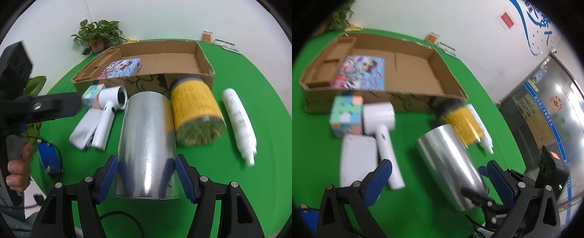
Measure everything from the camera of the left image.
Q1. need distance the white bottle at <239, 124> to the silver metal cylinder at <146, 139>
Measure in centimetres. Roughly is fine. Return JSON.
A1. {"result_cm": 17}

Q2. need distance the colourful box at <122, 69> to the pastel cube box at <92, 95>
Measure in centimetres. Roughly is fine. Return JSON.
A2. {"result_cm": 15}

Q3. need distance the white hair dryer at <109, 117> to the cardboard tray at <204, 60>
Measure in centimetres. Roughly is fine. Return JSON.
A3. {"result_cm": 32}

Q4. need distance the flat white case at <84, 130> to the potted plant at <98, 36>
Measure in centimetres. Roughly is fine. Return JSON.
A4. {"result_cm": 96}

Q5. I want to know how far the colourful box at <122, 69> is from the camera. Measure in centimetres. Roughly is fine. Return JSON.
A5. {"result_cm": 33}

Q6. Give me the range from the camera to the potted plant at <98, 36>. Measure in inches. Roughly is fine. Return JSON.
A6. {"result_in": 27}

